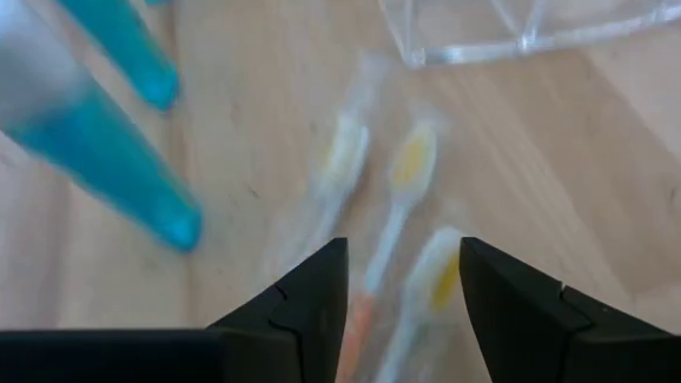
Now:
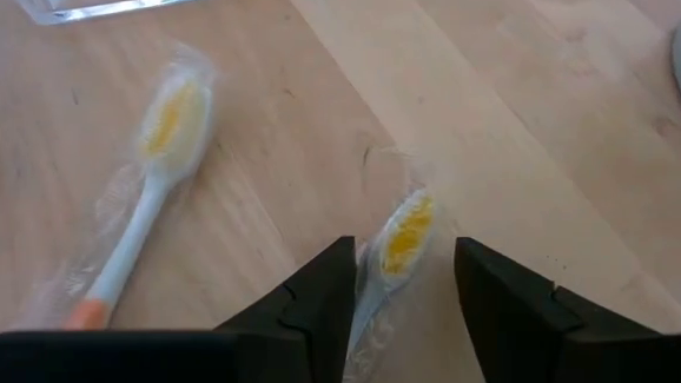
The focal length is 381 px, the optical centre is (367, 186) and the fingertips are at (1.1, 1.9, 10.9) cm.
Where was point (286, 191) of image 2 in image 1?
[602, 217]
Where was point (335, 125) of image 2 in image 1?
[641, 166]
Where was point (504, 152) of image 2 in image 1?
out of view
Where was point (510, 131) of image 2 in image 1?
out of view
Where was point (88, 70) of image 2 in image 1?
[441, 102]
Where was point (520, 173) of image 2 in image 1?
out of view
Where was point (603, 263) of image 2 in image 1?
out of view
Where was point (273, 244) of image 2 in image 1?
[598, 260]
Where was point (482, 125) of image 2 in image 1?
out of view
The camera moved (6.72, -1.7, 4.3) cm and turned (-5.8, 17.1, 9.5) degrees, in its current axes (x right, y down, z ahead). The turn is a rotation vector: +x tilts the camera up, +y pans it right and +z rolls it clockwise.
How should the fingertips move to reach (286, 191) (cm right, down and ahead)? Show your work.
Same point in image 1: (602, 217)
Lens distortion: small
Corrected for the turn = (602, 217) rotated by (5.8, -17.1, -9.5) degrees = (465, 151)
Disparity in x = 465 - 286 = 179 px
Pixels from centre = 465 - 367 = 98 px
Depth = (focal length * move right - pixels from centre * move ahead) / disparity = (381 * 6.72 - 98 * 4.3) / 179 = (2560.32 - 421.4) / 179 = 2138.92 / 179 = 11.9 cm
Right of the camera = (x - centre x) * depth / focal length = (286 - 367) * 11.9 / 381 = -2.5 cm
Down from the camera = (y - centre y) * depth / focal length = (191 - 186) * 11.9 / 381 = 0.2 cm
Offset = (right, down, depth) - fingertips = (-2.5, 0.2, 11.9) - (1.1, 1.9, 10.9) = (-3.6, -1.7, 1.0) cm
Is that point where the fingertips would close? no
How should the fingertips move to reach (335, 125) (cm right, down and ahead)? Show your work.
Same point in image 1: (641, 166)
Lens distortion: small
Corrected for the turn = (641, 166) rotated by (5.8, -17.1, -9.5) degrees = (490, 102)
Disparity in x = 490 - 335 = 155 px
Pixels from centre = 490 - 367 = 123 px
Depth = (focal length * move right - pixels from centre * move ahead) / disparity = (381 * 6.72 - 123 * 4.3) / 155 = (2560.32 - 528.9) / 155 = 2031.42 / 155 = 13.1 cm
Right of the camera = (x - centre x) * depth / focal length = (335 - 367) * 13.1 / 381 = -1.1 cm
Down from the camera = (y - centre y) * depth / focal length = (125 - 186) * 13.1 / 381 = -2.1 cm
Offset = (right, down, depth) - fingertips = (-1.1, -2.1, 13.1) - (1.1, 1.9, 10.9) = (-2.2, -4.0, 2.2) cm
Is that point where the fingertips would close? no
